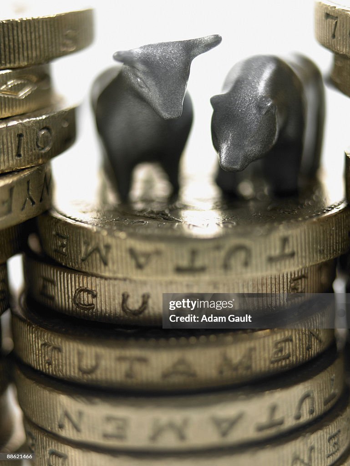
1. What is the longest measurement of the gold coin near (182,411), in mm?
~21mm
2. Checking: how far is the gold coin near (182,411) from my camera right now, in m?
~0.067m
